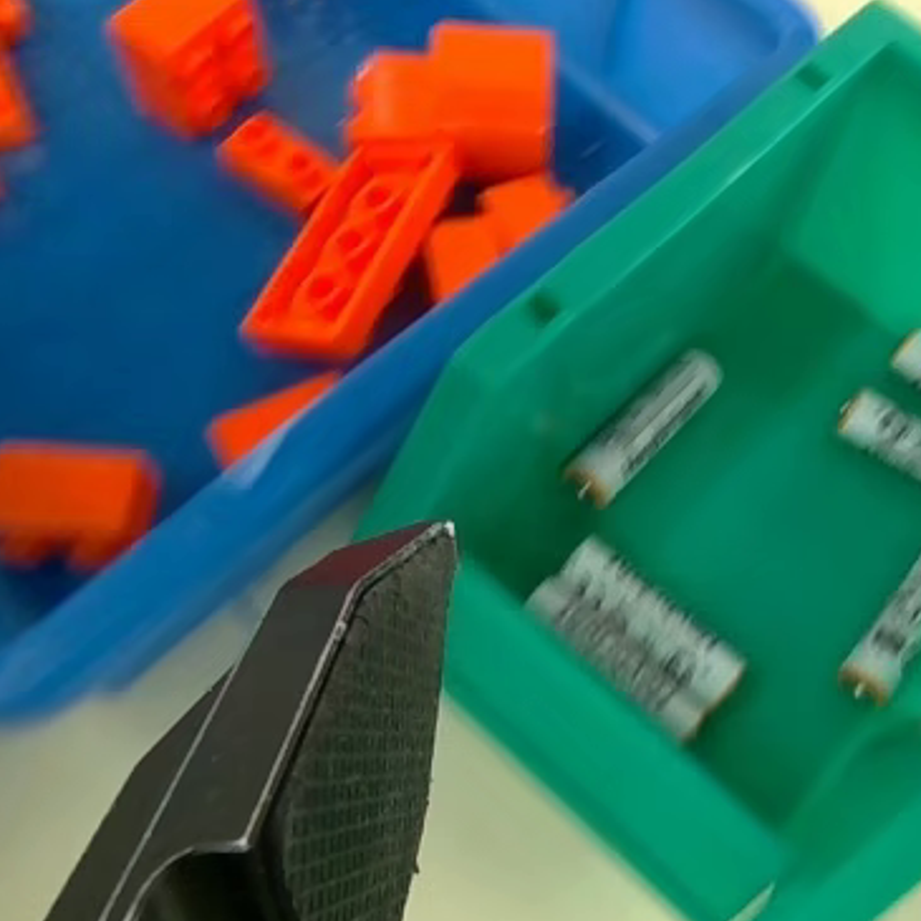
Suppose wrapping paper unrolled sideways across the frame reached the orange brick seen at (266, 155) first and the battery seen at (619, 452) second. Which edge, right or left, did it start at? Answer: left
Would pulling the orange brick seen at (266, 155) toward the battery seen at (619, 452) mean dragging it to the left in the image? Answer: no
